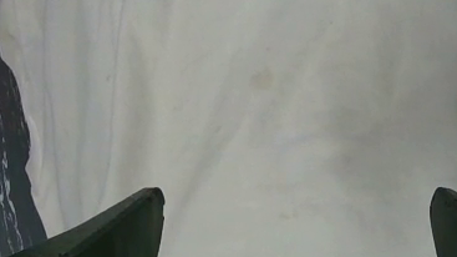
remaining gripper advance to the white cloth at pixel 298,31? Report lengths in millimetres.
96 millimetres
